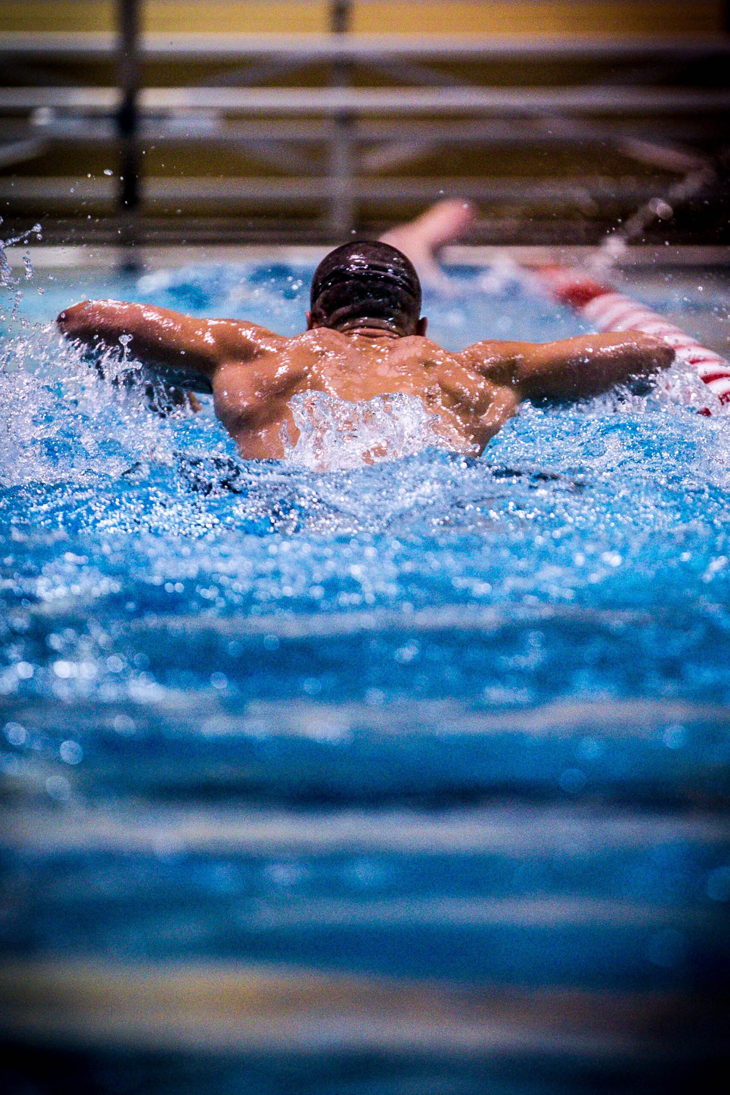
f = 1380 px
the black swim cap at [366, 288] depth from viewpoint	7.0 feet
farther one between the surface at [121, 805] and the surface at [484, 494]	the surface at [484, 494]
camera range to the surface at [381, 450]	6.2 feet
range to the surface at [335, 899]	4.1 feet
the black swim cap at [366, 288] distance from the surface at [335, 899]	3.8 feet
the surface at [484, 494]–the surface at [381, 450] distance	0.5 feet
